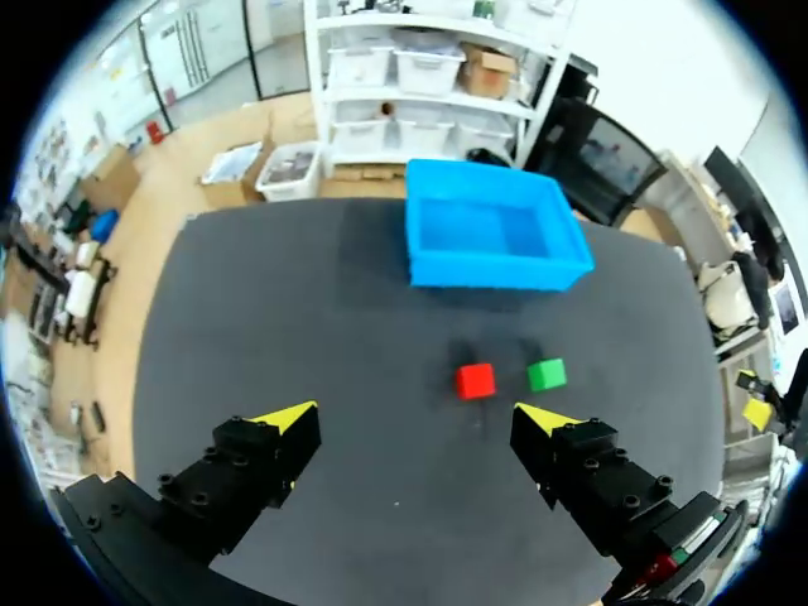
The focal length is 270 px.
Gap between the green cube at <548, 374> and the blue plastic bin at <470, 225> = 0.094 m
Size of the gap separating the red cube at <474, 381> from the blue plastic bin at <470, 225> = 0.097 m
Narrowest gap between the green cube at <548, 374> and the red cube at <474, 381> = 0.055 m
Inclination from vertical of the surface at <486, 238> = 89 degrees
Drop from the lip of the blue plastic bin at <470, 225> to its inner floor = 0.069 m
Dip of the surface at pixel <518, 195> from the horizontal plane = 87 degrees
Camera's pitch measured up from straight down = 26 degrees
